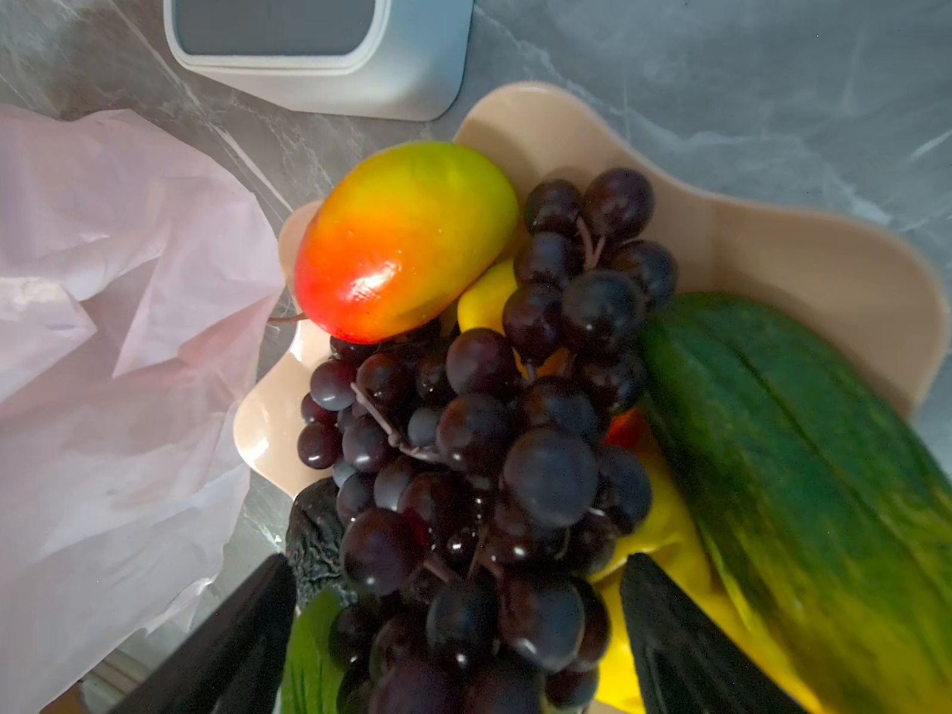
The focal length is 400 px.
**Tell me the distance from the viewpoint to the grapes at (481, 462). Tell me briefly.**
About 3.6 inches.

**In the wrist camera, up or down from the end effector centerline, how far is the grapes at (481, 462)? Answer in a sentence.**
Shift 1.0 inches up to line up.

